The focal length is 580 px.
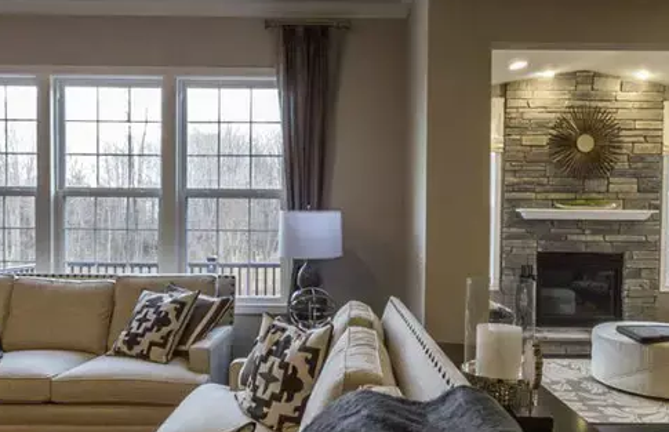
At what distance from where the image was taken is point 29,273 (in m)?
3.91

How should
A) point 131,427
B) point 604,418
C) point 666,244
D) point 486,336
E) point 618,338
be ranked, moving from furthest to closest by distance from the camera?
1. point 666,244
2. point 618,338
3. point 604,418
4. point 131,427
5. point 486,336

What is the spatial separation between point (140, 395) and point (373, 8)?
3.03 m

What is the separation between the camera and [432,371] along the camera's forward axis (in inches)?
59.0

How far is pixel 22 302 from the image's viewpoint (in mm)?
3552

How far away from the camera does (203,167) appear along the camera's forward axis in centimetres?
447

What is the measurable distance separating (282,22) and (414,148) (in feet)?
4.41

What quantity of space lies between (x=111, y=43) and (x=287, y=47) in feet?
4.34

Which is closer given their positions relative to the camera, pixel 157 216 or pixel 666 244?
pixel 157 216

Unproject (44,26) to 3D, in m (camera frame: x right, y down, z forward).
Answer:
(-2.11, -1.37, 4.40)

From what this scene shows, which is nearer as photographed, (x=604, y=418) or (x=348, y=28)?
(x=604, y=418)

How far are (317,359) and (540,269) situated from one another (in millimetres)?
4228

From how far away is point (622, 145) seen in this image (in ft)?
19.1

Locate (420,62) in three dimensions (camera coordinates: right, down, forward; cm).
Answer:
(54, -96, 367)

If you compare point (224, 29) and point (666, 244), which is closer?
point (224, 29)

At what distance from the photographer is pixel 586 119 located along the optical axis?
578cm

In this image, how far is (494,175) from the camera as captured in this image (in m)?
5.85

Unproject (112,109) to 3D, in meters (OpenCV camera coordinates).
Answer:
(-1.67, -0.79, 4.49)

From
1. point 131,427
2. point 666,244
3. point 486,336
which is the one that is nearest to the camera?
point 486,336

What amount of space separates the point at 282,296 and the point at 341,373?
2.79 metres

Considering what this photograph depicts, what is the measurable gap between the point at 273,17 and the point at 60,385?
284cm

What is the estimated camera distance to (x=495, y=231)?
5804 millimetres

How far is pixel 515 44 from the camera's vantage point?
133 inches
